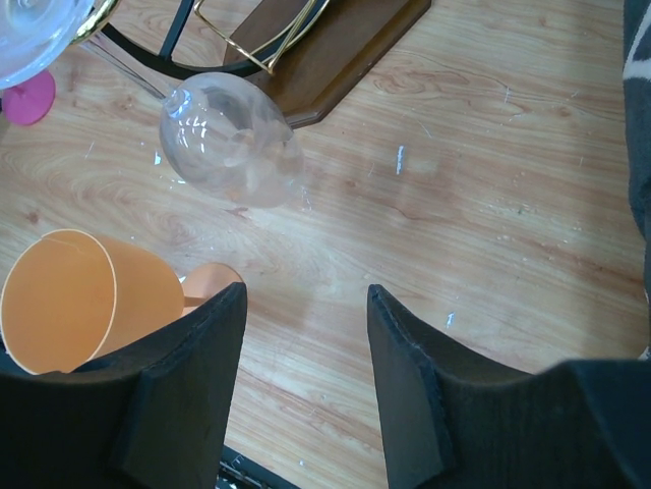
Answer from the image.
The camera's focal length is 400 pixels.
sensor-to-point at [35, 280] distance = 24.1 cm
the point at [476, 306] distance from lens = 31.6 cm
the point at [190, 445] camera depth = 8.7 cm
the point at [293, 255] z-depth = 36.3 cm
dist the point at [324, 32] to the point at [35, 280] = 31.1 cm
